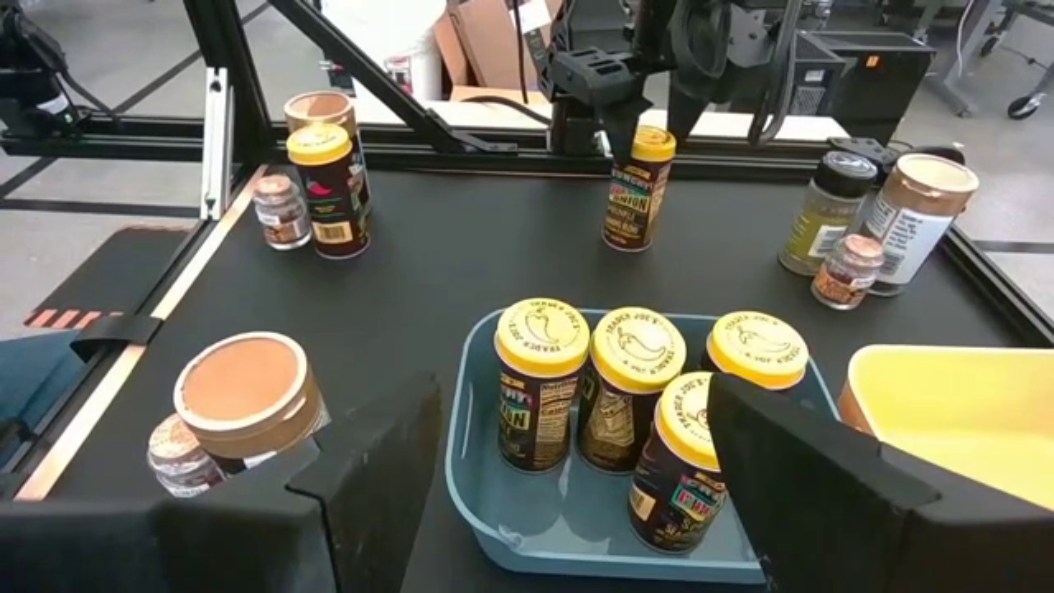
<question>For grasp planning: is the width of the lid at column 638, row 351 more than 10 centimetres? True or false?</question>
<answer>false</answer>
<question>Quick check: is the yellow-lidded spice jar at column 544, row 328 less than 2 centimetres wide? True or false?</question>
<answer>false</answer>
